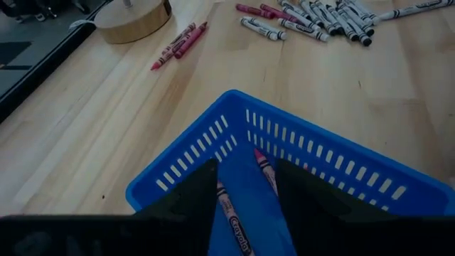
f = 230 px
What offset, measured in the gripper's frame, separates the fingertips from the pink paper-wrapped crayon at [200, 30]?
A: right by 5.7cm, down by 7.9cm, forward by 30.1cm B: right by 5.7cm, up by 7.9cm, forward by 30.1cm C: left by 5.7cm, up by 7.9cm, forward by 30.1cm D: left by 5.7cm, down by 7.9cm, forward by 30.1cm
C
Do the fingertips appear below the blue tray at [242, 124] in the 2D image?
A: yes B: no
A
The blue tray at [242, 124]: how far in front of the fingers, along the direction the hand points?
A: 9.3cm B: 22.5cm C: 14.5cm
A
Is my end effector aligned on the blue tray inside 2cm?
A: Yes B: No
A
